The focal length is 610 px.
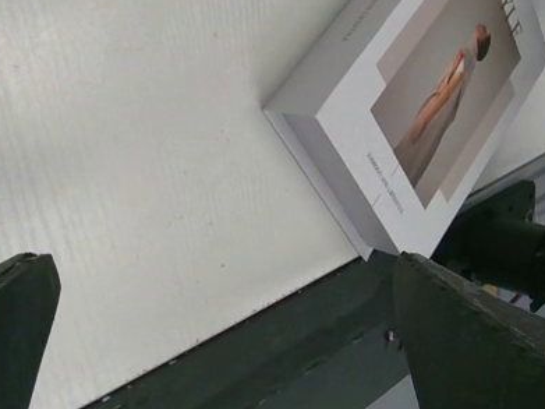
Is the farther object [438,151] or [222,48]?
[438,151]

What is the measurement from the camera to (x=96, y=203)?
29.5 centimetres

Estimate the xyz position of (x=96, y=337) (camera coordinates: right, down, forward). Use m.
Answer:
(-0.093, 0.069, 0.310)

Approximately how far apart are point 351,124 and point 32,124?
0.177 m

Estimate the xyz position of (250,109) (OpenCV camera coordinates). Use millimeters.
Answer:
(-14, -55, 351)

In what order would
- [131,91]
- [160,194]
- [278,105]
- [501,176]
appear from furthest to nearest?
[501,176] → [278,105] → [160,194] → [131,91]

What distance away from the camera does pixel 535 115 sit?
1.948ft

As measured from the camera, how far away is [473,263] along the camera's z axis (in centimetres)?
53.7

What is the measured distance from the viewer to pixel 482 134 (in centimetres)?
45.0

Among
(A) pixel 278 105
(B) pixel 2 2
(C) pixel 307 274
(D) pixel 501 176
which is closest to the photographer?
(B) pixel 2 2

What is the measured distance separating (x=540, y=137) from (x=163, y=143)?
0.438 meters

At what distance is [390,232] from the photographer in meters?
0.399

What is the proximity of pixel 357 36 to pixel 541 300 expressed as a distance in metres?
0.250

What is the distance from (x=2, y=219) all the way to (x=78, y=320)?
0.068 meters

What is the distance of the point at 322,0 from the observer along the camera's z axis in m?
0.375

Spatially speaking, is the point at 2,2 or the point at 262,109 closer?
the point at 2,2

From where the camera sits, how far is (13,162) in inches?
10.33

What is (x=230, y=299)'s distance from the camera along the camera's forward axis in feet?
1.212

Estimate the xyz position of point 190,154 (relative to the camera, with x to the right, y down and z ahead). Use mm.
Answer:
(-46, -28, 328)

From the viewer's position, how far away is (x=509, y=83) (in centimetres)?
46.1

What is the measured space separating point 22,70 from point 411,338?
0.676 ft

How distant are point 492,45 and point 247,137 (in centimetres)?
20.3
